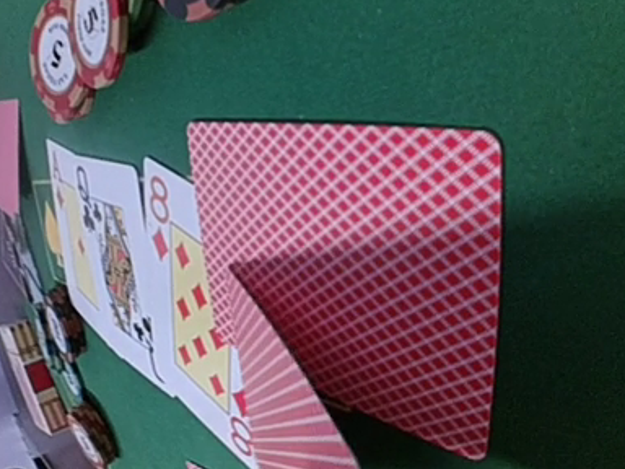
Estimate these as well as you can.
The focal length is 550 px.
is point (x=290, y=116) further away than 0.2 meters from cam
no
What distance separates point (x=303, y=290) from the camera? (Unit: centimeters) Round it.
around 12 centimeters
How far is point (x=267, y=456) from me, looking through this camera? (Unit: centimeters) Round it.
around 12 centimeters
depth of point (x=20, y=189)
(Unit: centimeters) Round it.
around 30 centimeters
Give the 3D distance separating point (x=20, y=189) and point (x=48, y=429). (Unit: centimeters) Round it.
around 20 centimeters
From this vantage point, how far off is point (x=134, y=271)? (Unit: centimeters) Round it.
around 19 centimeters
